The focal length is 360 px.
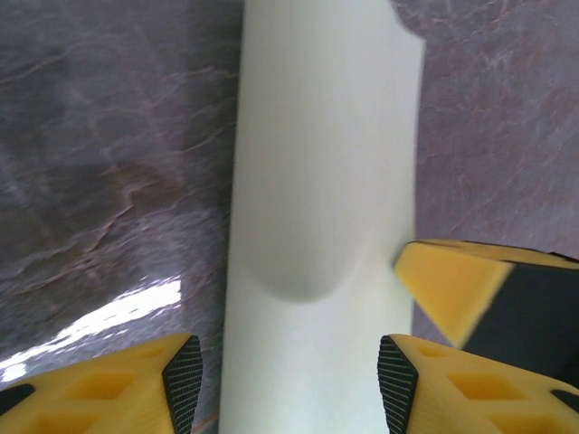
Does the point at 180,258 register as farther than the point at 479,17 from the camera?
No

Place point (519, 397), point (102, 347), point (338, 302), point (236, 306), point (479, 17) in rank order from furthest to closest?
1. point (479, 17)
2. point (338, 302)
3. point (236, 306)
4. point (102, 347)
5. point (519, 397)

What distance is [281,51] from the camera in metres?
0.110

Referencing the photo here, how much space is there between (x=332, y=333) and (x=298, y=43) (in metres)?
0.110

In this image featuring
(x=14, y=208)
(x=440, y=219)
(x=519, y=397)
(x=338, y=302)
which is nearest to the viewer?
(x=519, y=397)

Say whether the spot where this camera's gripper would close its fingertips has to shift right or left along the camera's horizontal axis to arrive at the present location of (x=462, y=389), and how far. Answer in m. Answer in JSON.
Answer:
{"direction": "right", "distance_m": 0.035}

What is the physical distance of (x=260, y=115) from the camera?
0.112 metres

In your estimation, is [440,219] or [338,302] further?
[440,219]

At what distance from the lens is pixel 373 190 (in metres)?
0.154

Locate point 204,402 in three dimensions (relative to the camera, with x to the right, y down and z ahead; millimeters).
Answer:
(-31, 71, 136)

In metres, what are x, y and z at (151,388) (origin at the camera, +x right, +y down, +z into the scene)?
(-0.024, 0.031, 0.064)

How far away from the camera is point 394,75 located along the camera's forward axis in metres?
0.148

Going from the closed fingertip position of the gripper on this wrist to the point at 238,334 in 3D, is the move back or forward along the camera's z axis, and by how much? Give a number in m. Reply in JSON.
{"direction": "forward", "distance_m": 0.035}

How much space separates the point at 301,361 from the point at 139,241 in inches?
3.12

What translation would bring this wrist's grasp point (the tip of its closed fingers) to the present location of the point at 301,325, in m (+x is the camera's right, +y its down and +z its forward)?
(0.005, 0.007, 0.044)

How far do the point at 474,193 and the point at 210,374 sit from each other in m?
0.191

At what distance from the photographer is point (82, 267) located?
9.6cm

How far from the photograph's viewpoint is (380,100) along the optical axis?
0.143 m

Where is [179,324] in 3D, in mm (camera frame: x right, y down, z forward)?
(-36, 36, 120)

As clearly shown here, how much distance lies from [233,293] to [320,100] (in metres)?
0.073

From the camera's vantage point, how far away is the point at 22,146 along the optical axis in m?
0.081

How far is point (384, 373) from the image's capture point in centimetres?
9.0

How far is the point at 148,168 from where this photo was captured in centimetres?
10.0

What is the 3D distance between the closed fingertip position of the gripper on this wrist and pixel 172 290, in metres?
0.045

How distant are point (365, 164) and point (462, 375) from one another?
9.2 cm

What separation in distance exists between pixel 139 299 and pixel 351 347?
0.309ft

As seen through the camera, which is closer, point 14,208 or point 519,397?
point 519,397
